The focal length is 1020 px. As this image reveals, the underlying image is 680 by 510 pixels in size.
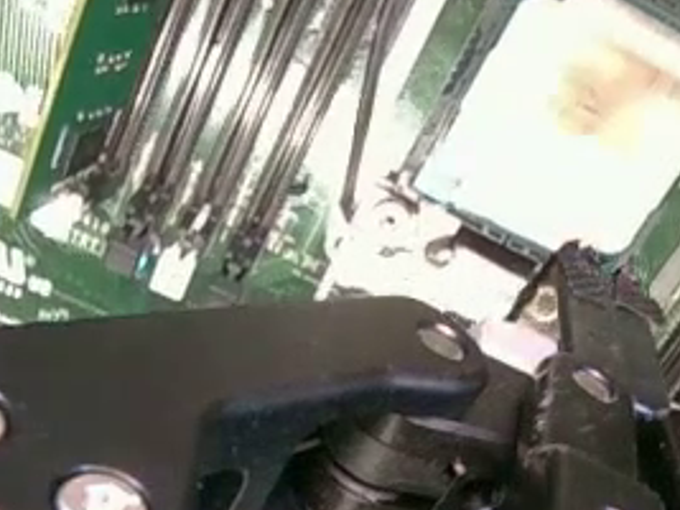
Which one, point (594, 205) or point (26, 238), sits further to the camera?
point (26, 238)

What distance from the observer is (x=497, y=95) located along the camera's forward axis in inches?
7.55

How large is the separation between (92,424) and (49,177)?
4.76 inches

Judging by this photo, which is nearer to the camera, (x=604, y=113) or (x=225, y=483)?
(x=225, y=483)

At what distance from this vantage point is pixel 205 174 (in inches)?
8.42

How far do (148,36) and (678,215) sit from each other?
108mm

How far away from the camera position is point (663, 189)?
0.194 m

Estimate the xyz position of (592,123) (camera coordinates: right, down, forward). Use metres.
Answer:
(0.048, -0.025, 0.191)

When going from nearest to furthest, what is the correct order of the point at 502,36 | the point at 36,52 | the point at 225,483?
the point at 225,483 → the point at 502,36 → the point at 36,52

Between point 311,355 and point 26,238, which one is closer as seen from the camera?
point 311,355

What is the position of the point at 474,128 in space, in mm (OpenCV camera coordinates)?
(26, -24, 195)

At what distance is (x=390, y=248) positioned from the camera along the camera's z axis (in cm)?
21.0

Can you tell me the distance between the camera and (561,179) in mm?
197

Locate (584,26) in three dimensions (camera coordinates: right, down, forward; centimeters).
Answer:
(4.4, -4.1, 18.5)

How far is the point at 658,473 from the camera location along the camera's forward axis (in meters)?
0.113

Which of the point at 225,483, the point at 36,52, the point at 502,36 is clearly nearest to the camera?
the point at 225,483

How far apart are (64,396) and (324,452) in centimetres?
3.5

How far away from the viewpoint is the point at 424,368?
0.351 feet

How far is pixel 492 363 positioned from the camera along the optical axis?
0.413ft

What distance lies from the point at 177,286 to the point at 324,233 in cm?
3.2

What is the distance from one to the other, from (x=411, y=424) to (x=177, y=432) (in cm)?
3.1

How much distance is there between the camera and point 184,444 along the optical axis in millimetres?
81
